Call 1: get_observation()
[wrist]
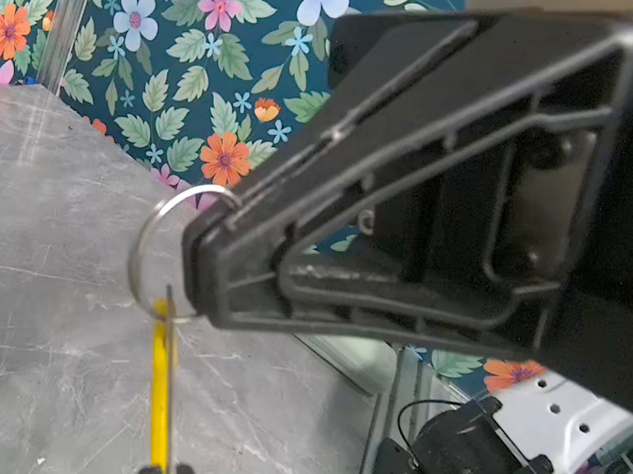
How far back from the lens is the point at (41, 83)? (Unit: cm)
77 centimeters
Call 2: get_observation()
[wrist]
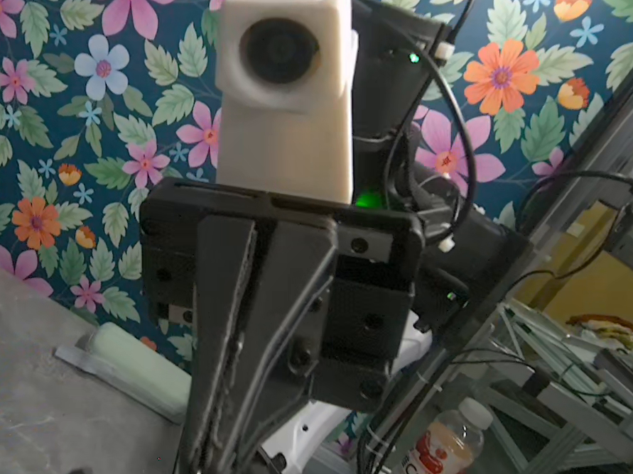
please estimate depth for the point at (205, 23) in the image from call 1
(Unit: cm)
71 centimeters
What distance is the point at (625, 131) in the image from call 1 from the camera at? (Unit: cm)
11 centimeters
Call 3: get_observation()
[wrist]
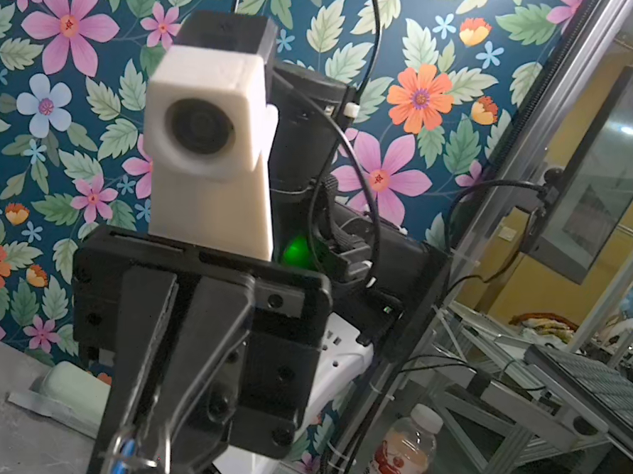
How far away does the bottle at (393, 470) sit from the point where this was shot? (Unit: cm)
77 centimeters
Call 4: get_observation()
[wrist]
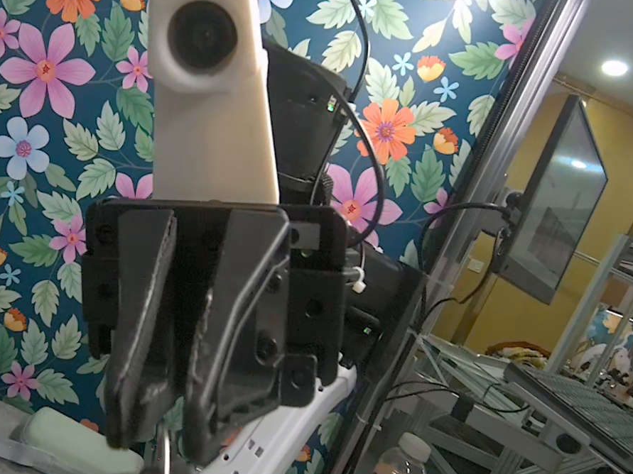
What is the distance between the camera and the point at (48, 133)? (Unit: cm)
64 centimeters
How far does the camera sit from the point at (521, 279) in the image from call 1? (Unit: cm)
11 centimeters
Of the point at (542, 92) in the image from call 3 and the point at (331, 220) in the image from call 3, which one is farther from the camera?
the point at (542, 92) in the image from call 3
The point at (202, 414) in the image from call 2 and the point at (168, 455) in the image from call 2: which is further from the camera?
the point at (168, 455) in the image from call 2
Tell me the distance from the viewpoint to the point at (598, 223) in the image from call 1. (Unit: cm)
11 centimeters
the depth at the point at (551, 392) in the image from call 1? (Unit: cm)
45 centimeters
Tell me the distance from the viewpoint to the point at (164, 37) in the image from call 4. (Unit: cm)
15 centimeters
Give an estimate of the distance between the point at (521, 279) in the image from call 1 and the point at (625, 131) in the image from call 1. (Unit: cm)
3 centimeters
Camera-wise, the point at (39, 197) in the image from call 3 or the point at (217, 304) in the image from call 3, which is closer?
the point at (217, 304) in the image from call 3
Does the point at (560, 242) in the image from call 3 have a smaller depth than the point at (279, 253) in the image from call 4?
no
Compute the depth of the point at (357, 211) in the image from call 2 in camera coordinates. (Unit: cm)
19 centimeters
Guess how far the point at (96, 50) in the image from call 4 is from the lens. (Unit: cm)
63 centimeters
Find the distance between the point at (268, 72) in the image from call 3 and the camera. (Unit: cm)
15 centimeters
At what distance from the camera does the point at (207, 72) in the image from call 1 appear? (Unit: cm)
73 centimeters
